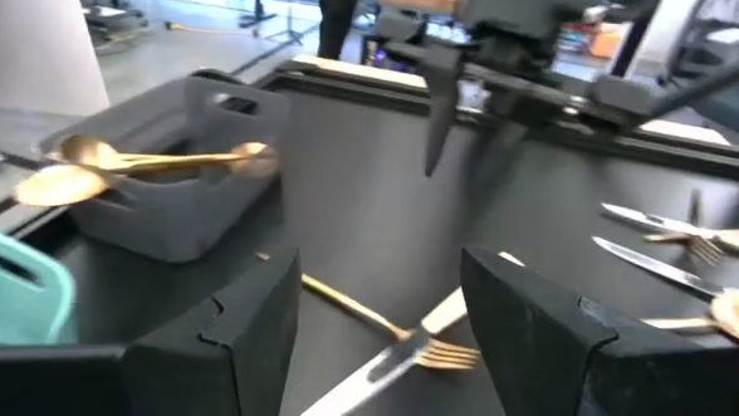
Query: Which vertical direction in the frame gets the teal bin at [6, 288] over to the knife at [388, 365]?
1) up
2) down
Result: 2) down
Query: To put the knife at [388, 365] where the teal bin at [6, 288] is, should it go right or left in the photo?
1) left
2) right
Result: 1) left
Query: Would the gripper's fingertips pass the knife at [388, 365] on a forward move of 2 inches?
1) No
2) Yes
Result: 1) No
